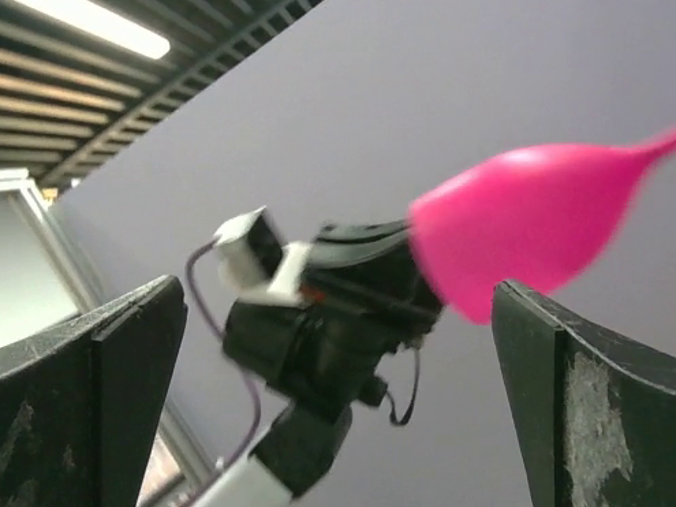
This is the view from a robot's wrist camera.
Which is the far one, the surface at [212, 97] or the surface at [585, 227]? The surface at [212, 97].
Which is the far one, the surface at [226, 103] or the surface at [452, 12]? The surface at [226, 103].
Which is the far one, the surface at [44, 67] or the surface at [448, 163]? The surface at [44, 67].
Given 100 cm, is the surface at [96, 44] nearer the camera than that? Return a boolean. False
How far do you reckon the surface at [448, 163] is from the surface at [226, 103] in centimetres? Around 32.7 cm.
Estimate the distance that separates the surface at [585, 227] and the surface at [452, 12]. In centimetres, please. Around 50.8 cm.
